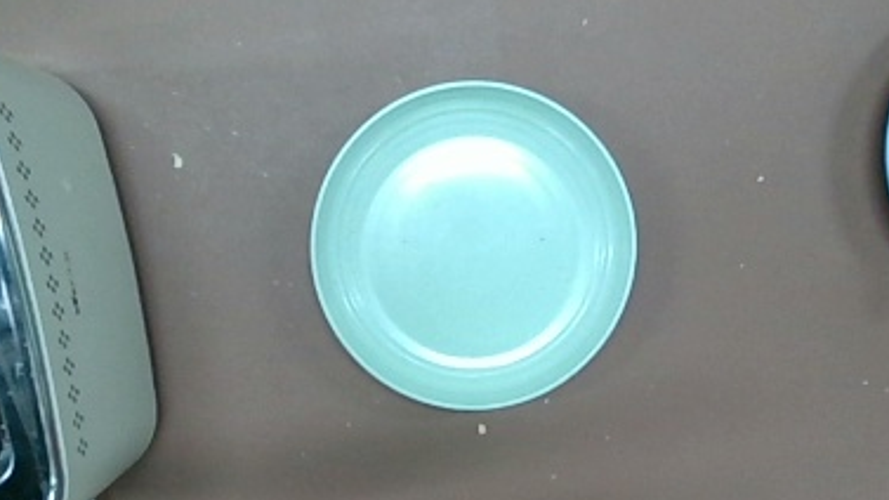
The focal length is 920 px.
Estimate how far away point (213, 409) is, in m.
0.587
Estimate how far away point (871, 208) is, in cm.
58.9
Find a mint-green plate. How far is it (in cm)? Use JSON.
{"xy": [472, 246], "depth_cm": 57.2}
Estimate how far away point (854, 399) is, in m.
0.610
